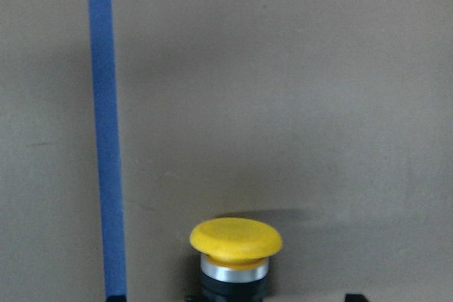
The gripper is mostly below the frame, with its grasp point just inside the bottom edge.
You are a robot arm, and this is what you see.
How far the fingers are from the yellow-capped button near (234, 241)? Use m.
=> 0.037
